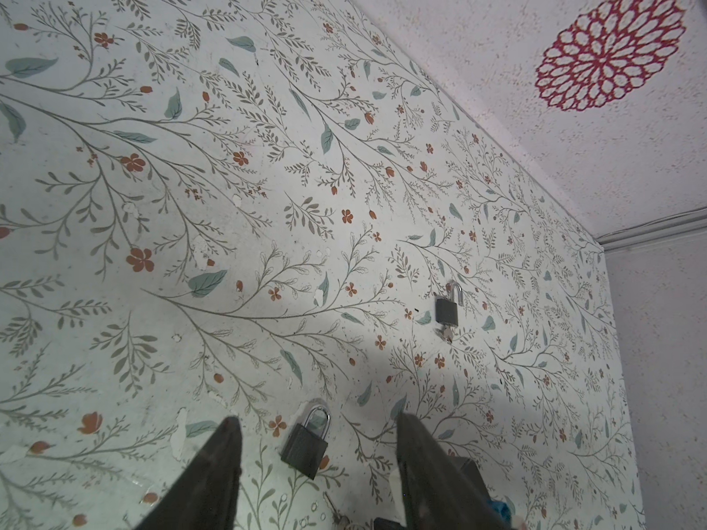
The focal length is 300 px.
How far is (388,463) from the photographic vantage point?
0.974ft

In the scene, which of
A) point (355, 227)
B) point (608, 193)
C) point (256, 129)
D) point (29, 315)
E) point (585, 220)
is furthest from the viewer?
point (585, 220)

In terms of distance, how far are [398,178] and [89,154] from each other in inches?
13.05

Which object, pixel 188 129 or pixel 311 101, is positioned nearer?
pixel 188 129

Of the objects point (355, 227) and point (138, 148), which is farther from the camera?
point (355, 227)

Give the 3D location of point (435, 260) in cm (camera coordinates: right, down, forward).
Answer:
(10.6, -0.6, 41.3)

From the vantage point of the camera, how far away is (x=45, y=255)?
0.177 metres

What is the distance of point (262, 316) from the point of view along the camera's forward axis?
0.255 metres

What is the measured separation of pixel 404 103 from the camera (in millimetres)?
462

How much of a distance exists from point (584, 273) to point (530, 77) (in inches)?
15.81

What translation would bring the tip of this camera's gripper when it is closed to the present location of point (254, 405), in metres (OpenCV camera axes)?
(-0.071, 0.057, 0.141)

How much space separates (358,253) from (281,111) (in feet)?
0.558

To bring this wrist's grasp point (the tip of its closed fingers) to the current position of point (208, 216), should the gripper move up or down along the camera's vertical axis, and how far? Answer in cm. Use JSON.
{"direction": "up", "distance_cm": 9.0}

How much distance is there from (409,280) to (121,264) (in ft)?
0.968

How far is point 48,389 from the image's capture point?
0.165 m

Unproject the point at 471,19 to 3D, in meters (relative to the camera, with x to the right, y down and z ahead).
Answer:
(0.185, -0.367, 0.492)

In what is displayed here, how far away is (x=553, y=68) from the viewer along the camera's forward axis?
0.533 metres

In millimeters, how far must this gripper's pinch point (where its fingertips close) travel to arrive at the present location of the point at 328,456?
201

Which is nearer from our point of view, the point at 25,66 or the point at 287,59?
the point at 25,66

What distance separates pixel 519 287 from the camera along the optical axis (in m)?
0.526

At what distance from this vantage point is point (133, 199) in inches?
8.49

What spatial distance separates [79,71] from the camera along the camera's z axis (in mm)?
212

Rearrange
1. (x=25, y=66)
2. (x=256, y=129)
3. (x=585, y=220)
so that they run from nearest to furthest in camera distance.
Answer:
(x=25, y=66) < (x=256, y=129) < (x=585, y=220)

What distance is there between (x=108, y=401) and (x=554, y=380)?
1.954 feet

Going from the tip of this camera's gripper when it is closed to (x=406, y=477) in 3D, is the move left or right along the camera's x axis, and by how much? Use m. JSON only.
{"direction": "right", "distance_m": 0.026}

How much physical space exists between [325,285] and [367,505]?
19.3 centimetres

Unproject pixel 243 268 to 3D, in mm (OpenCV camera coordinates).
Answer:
(-99, 3, 255)
